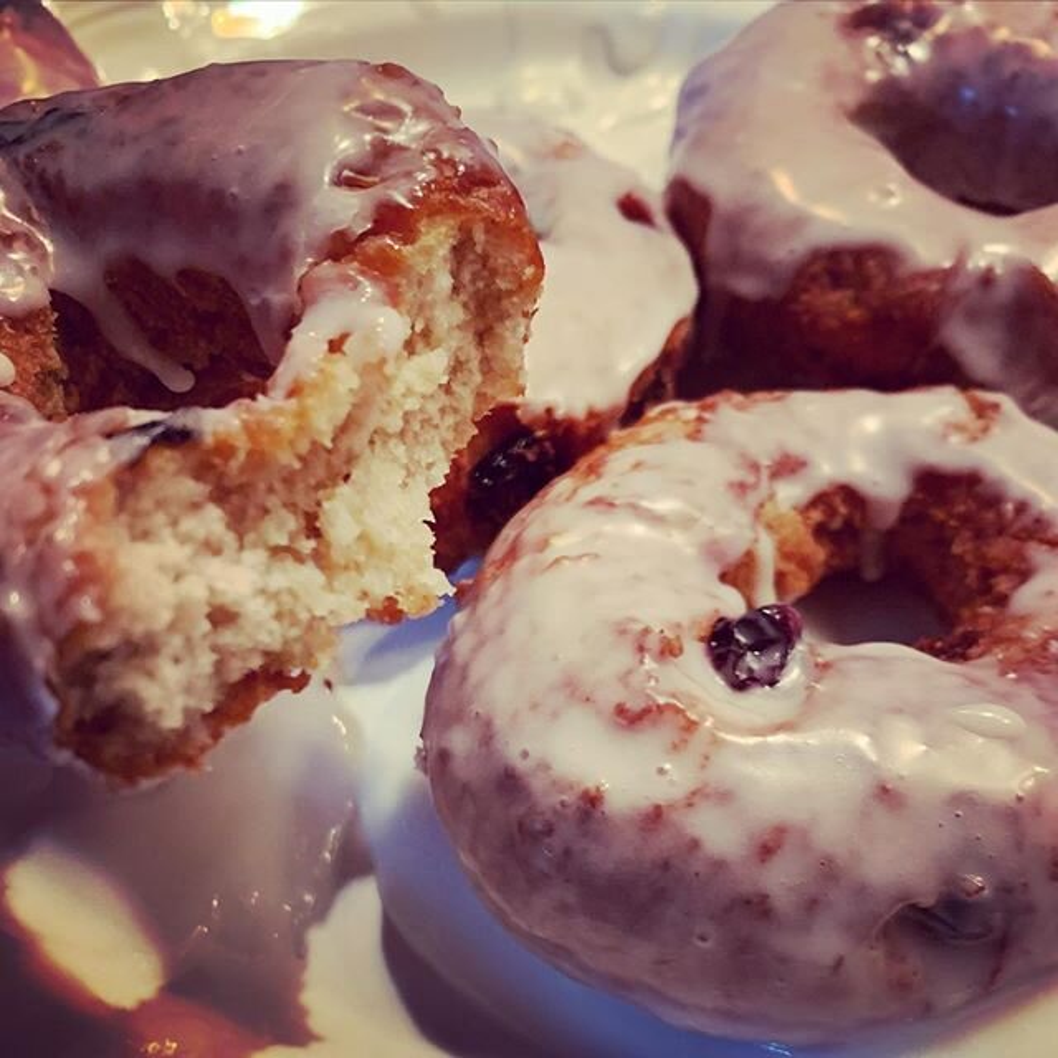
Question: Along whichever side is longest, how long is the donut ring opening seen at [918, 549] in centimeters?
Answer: 3.4 centimeters

